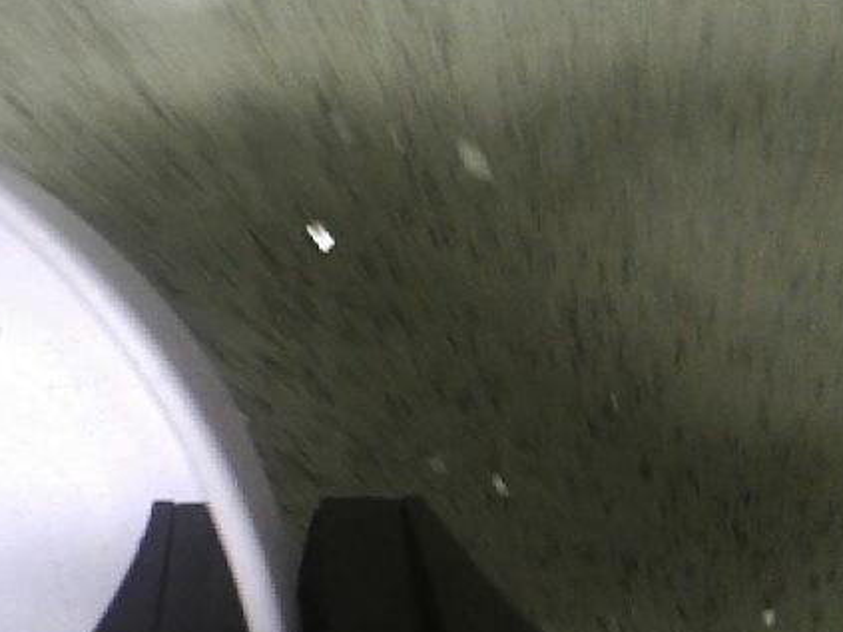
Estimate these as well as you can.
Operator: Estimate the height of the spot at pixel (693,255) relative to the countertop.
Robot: 0.0 cm.
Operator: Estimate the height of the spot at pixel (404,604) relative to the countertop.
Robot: 12.3 cm.
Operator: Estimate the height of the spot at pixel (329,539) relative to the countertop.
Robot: 11.4 cm.
